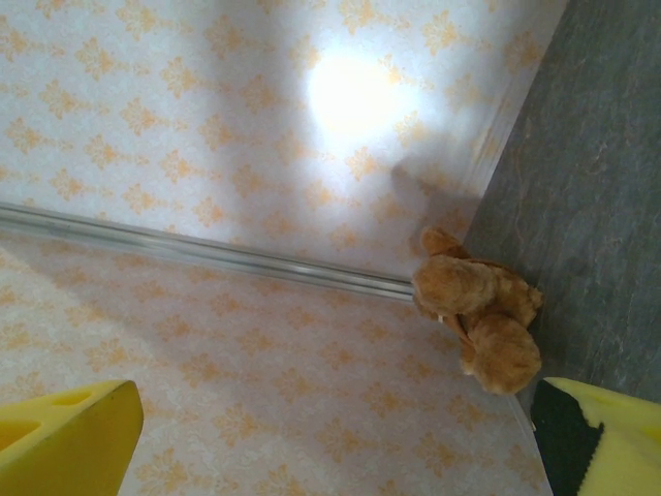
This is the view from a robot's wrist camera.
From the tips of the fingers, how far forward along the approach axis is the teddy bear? 30.5 cm
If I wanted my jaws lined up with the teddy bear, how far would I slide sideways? right by 16.2 cm
